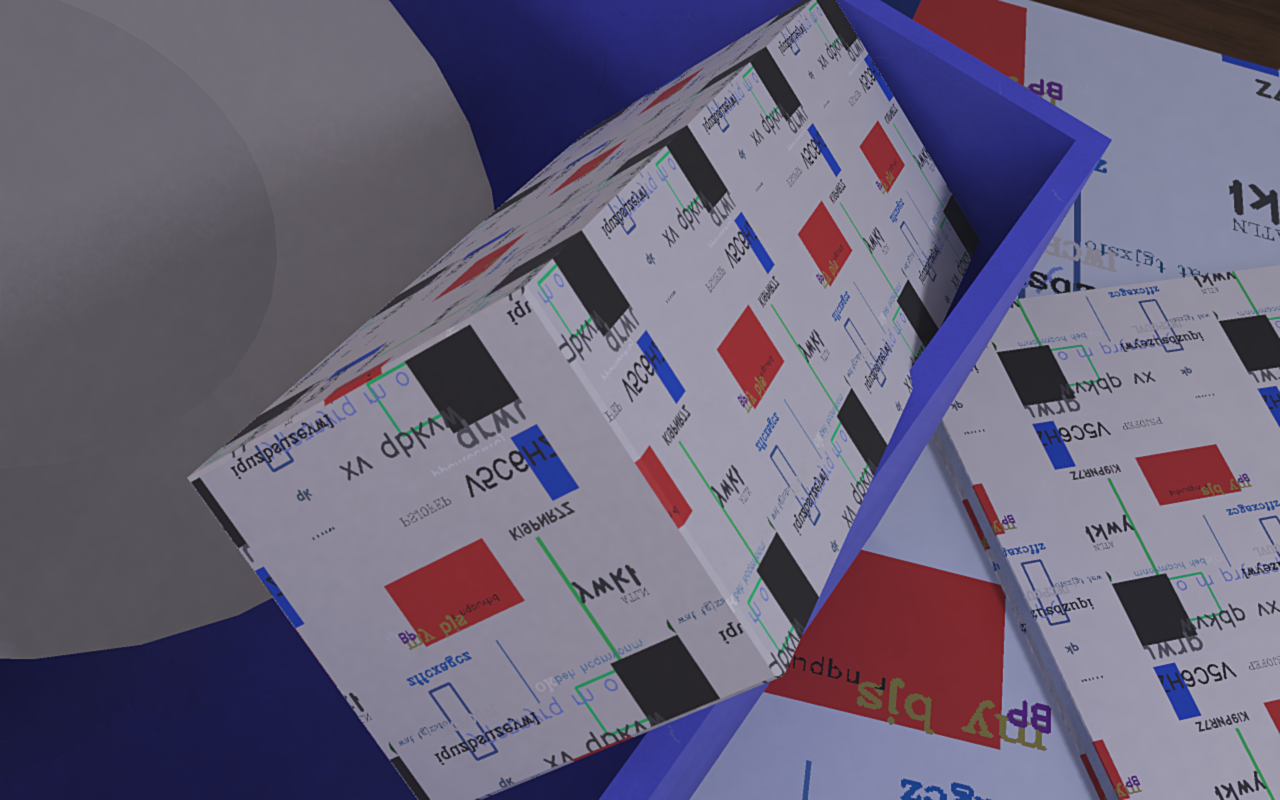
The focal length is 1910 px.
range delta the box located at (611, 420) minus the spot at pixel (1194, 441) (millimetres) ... -327
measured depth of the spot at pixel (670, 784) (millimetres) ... 354
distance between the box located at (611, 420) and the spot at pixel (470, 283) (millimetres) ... 52
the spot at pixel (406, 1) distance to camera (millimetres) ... 522
